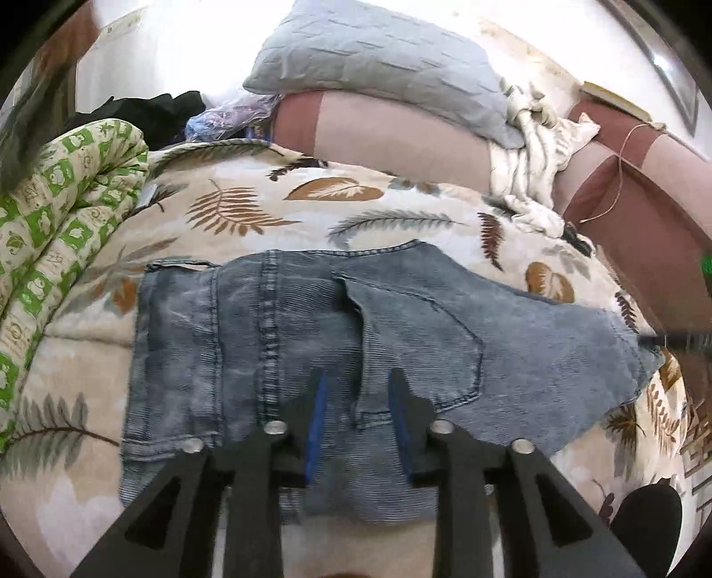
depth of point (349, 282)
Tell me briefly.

Roughly 19.1 centimeters.

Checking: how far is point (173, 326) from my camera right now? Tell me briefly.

That's 15.2 centimeters.

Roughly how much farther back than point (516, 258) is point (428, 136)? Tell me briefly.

Roughly 10.5 centimeters.

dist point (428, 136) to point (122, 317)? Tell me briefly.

Straight line: 63.2 centimeters.

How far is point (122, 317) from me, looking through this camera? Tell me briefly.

It's about 17.4 centimeters away.

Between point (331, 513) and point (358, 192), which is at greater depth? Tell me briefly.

That would be point (358, 192).

